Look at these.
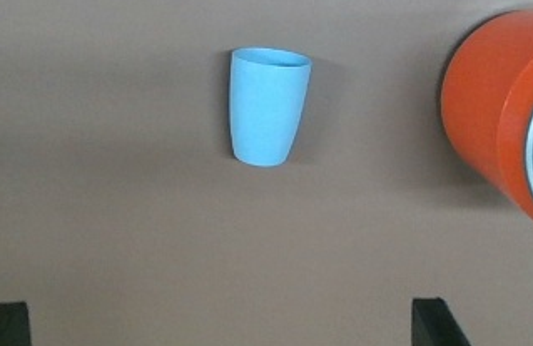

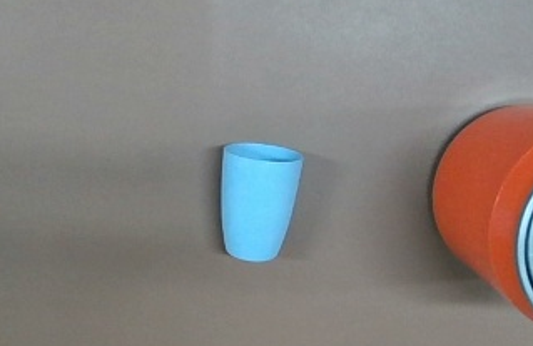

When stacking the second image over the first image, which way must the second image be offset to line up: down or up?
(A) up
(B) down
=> (A)
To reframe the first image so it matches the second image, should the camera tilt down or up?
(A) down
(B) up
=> (B)
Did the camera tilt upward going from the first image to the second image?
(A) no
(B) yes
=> (B)
